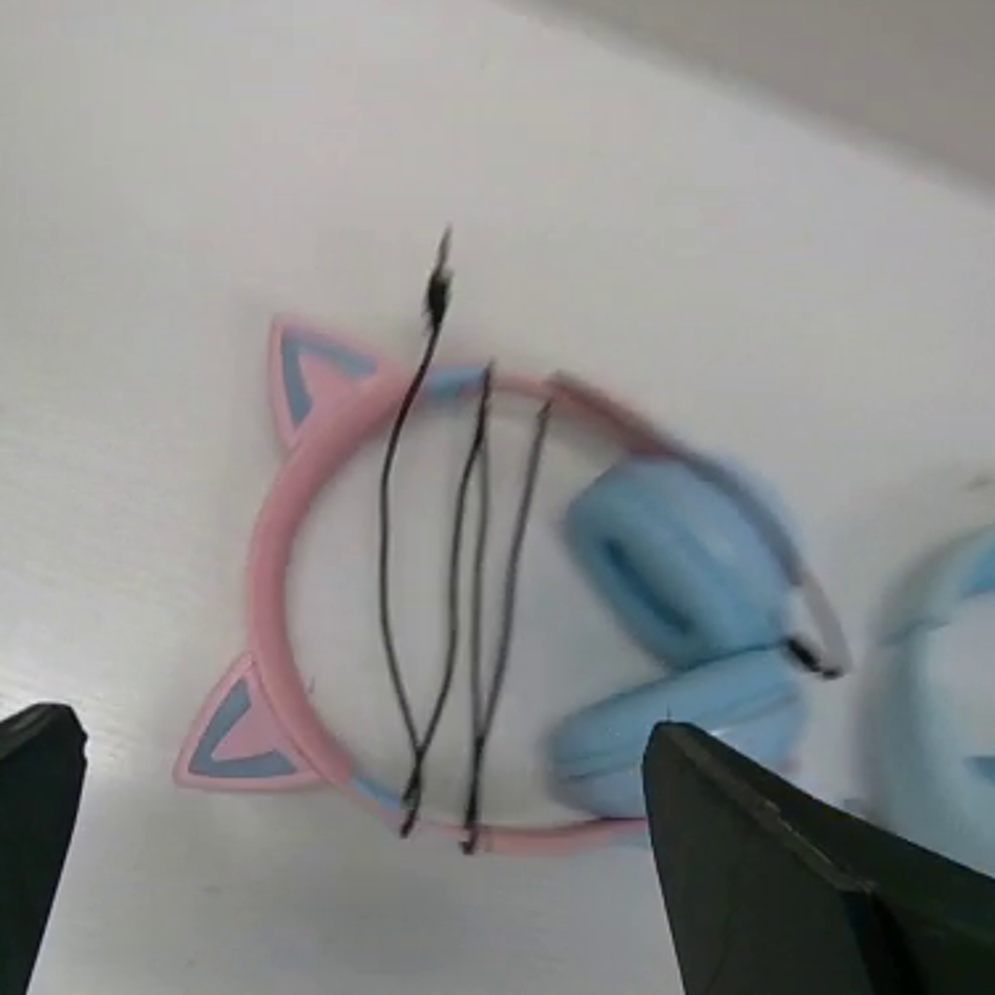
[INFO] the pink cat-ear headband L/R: left
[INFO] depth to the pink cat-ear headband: 363 mm
